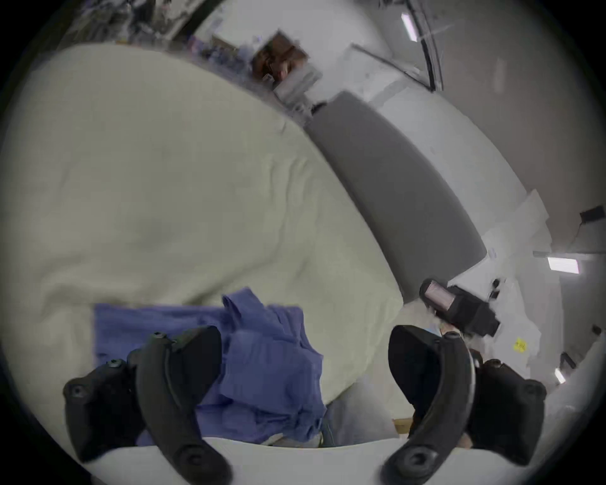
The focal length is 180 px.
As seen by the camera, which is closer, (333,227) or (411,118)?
(333,227)

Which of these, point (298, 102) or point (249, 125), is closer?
point (249, 125)

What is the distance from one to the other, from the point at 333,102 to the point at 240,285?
1461 mm

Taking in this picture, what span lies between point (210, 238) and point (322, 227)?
13.85 inches

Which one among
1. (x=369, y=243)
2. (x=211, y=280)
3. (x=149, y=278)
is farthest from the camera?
(x=369, y=243)

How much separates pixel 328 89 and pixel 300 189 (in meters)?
8.288

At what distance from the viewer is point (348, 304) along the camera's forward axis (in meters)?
0.411

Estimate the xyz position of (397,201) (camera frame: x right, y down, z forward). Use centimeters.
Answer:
(49.1, -21.7, 83.7)

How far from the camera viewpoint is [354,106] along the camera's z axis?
98.2 cm

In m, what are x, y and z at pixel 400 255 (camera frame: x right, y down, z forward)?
(0.492, 0.061, 0.823)

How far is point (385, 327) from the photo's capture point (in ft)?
1.600

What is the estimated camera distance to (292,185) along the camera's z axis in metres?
0.550

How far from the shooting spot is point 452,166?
4597 millimetres

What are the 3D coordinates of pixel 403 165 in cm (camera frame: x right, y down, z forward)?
(53.7, -41.3, 80.9)

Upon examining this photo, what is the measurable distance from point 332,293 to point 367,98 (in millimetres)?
8419

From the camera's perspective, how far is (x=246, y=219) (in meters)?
0.320

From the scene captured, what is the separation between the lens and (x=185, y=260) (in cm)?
19.7

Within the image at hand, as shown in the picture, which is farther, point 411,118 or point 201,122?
point 411,118

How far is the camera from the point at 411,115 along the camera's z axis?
517.7 centimetres

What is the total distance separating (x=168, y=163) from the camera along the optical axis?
24.1 centimetres

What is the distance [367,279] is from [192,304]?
52.3cm

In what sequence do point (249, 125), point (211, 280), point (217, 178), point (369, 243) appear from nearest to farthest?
point (211, 280) < point (217, 178) < point (249, 125) < point (369, 243)

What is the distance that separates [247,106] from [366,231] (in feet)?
2.984
